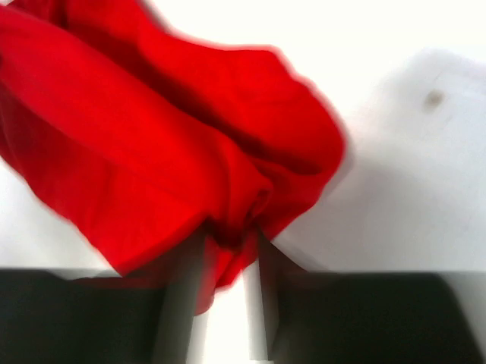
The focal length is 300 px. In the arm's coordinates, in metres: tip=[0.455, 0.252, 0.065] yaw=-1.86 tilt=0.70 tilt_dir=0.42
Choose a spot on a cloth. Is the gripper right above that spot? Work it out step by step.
Cloth: at (149, 134)
Spot straight below the gripper: (244, 208)
Offset right in the picture ≈ -0.062 m
Offset up in the picture ≈ 0.034 m
Picture right, in the arm's axes = (cos(yaw), sin(yaw)) = (cos(-1.86), sin(-1.86)) = (-0.285, -0.958)
Picture up, in the arm's axes = (-sin(yaw), cos(yaw)) = (0.958, -0.285)
Move = offset right · picture right + offset up · picture up = -0.062 · (-0.285, -0.958) + 0.034 · (0.958, -0.285) = (0.050, 0.050) m
Target = tip + move = (0.455, 0.252) + (0.050, 0.050) = (0.505, 0.302) m
Distance to move = √(0.050² + 0.050²) = 0.071 m
Lined up (within 0.02 m)? 0.071 ≥ 0.02, so no
